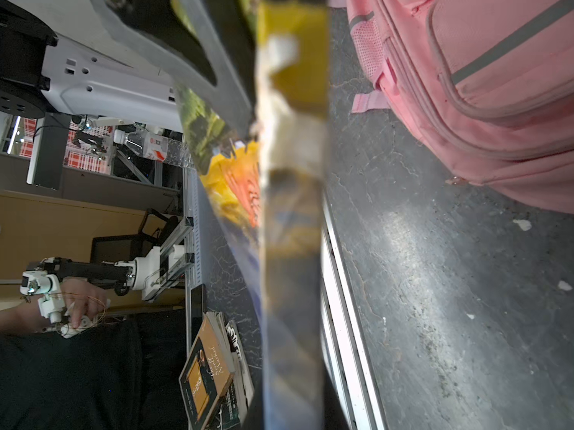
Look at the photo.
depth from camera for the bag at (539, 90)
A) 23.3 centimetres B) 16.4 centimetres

B

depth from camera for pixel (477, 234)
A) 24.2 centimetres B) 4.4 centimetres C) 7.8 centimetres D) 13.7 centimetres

A

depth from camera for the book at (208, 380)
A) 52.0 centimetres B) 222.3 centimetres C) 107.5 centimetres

A

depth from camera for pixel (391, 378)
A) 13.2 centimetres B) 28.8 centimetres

B

